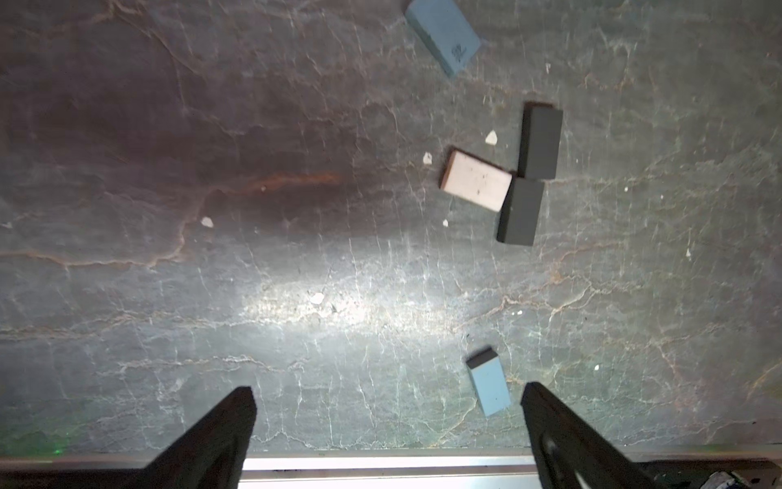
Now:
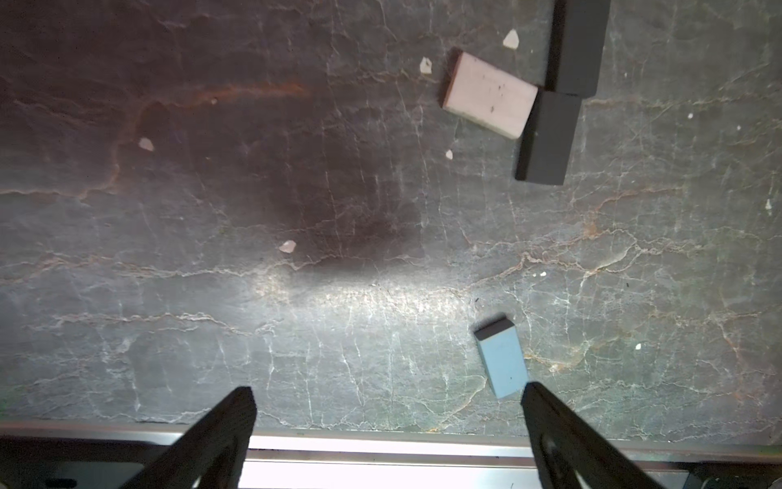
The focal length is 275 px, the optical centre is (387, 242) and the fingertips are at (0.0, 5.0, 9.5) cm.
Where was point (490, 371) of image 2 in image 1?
[479, 394]
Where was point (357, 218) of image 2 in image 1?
[373, 274]
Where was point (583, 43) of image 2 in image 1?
[544, 143]
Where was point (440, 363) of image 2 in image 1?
[439, 388]
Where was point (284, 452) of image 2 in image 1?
[306, 471]
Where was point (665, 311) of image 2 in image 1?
[616, 338]
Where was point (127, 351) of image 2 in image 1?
[179, 390]
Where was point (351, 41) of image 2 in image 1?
[371, 142]
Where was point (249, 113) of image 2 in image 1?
[290, 196]
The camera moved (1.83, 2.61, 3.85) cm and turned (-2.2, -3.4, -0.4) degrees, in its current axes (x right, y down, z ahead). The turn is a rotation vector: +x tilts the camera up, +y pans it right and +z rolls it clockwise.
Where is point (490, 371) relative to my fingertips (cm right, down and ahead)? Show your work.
Same point in image 1: (479, 394)
Lens distortion: small, but non-square pixels can throw off triangulation
Depth by eye ≈ 17.8 cm
Right of the camera ≈ 6.6 cm
Down from the camera ≈ 7.8 cm
Offset = (right, down, depth) − fingertips = (6.6, 7.8, 17.8) − (0.0, 5.0, 9.5) = (6.6, 2.8, 8.3) cm
Between the fingers? no
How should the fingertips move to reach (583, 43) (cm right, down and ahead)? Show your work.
Same point in image 1: (544, 143)
Lens distortion: small
Corrected for the turn = (544, 143) rotated by (2.2, 3.4, 0.4) degrees = (570, 128)
Disparity in y = 128 − 43 = 85 px
Pixels from centre = 128 − 242 = -114 px
Depth = (focal length × move down − pixels from centre × move ahead) ÷ disparity = (275 × 2.61 − (-114) × 3.85) ÷ 85 = (717.75 − (-438.9)) ÷ 85 = 1156.65 ÷ 85 = 13.6 cm
Right of the camera ≈ 9.7 cm
Down from the camera ≈ -9.2 cm
Offset = (right, down, depth) − fingertips = (9.7, -9.2, 13.6) − (0.0, 5.0, 9.5) = (9.7, -14.2, 4.1) cm
Between the fingers? no
